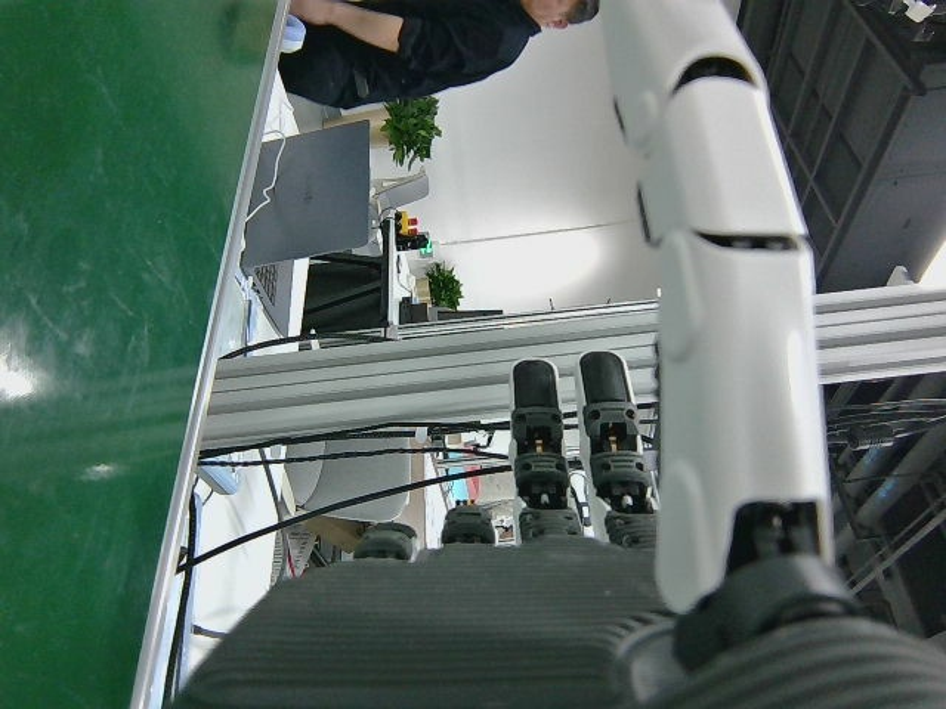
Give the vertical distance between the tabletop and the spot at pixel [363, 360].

around 2.1in

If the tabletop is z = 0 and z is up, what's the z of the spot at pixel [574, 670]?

around 5.4in

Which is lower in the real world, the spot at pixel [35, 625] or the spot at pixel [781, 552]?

the spot at pixel [35, 625]

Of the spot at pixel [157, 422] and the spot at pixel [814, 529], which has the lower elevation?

the spot at pixel [157, 422]

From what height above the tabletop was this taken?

around 5.0in

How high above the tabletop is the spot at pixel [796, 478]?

around 6.4in

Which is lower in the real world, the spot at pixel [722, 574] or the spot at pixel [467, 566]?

the spot at pixel [467, 566]

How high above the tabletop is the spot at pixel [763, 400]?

around 6.3in

